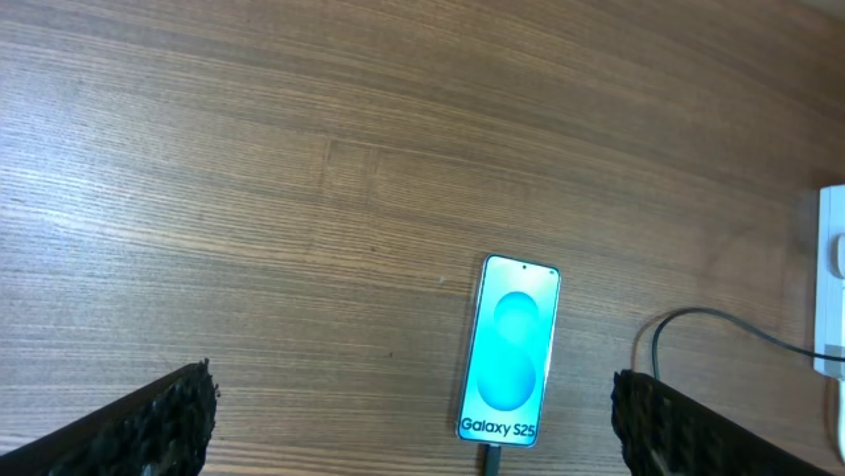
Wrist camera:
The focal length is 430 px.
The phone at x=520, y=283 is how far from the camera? 351 mm
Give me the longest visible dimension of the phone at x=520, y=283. 145 mm
